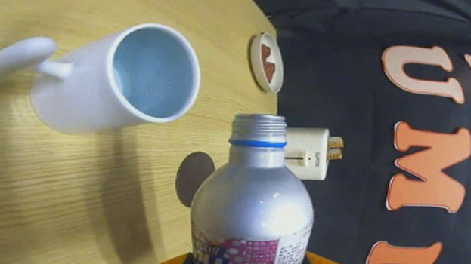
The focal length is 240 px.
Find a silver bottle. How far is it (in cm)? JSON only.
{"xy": [251, 222], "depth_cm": 10.5}
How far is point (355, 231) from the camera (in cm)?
71.6
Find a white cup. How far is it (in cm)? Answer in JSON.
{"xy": [105, 83], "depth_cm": 10.2}
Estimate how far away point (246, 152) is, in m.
0.116
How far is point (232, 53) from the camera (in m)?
0.459
